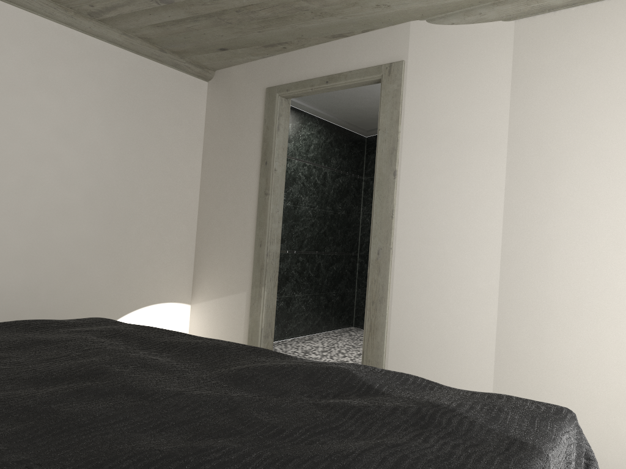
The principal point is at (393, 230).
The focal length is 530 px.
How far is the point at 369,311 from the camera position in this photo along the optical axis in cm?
377

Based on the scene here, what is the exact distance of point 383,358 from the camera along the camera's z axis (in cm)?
367

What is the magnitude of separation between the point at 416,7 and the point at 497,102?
2.75 ft

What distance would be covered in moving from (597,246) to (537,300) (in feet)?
1.56

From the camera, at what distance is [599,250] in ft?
9.75

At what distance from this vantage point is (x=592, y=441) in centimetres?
293

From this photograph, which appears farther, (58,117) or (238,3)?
(58,117)

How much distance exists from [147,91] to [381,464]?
4.50 meters

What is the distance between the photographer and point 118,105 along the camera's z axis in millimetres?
4394

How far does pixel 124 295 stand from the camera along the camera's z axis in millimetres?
4520

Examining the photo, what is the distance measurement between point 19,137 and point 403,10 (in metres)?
2.82

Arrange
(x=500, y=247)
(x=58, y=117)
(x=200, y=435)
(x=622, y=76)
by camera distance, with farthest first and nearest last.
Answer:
(x=58, y=117) → (x=500, y=247) → (x=622, y=76) → (x=200, y=435)

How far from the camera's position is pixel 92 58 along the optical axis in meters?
4.18

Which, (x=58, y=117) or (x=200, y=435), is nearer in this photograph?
(x=200, y=435)

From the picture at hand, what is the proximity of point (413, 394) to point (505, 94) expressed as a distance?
7.71 ft

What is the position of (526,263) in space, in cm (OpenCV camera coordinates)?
(80, 20, 323)

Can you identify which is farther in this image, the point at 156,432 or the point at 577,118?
the point at 577,118

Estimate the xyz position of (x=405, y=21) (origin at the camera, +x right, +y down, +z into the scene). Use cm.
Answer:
(8, -146, 374)

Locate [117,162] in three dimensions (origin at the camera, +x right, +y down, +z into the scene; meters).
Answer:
(-2.28, -0.56, 4.41)

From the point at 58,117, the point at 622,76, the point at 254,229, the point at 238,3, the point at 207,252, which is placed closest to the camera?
the point at 622,76

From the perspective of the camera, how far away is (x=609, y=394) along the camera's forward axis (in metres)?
2.89

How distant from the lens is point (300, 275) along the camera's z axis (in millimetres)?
6647

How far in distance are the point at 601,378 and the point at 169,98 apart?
13.8 feet
